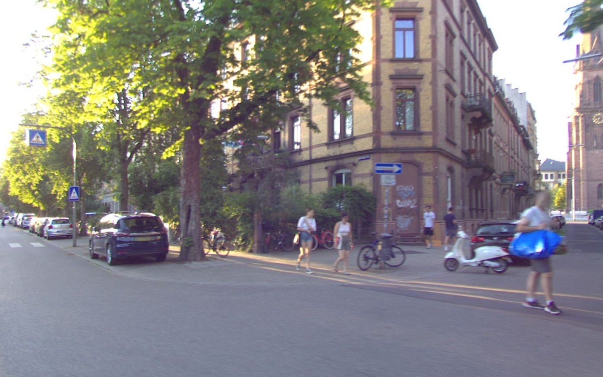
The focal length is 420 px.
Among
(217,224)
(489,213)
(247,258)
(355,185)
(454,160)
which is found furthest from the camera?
(489,213)

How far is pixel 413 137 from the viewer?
20535mm

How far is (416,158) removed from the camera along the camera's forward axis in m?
20.5

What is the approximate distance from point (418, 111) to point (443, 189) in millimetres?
4009

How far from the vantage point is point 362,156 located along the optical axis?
69.4 feet

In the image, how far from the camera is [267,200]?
17.3 m

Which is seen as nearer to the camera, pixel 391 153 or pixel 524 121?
pixel 391 153

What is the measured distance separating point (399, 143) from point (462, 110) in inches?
339

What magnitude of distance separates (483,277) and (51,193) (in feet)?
134

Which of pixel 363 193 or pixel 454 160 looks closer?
pixel 363 193

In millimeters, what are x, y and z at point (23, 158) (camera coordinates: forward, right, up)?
(34654, -23742, 2443)

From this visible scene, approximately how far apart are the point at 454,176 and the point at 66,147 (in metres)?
24.3

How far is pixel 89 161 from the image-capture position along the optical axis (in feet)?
96.6

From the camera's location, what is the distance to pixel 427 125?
67.6 ft

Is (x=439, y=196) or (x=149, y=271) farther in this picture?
(x=439, y=196)

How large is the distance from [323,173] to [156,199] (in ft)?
32.4

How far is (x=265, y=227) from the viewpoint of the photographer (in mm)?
16243

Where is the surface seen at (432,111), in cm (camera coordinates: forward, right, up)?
(2070, 641, 364)

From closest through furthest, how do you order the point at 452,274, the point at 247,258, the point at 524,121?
the point at 452,274, the point at 247,258, the point at 524,121

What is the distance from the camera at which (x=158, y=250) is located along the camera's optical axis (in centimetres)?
1327

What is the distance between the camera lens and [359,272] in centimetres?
1133

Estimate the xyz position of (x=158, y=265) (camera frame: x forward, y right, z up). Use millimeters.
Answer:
(13080, -4607, -2406)

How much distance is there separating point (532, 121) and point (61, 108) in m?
82.1
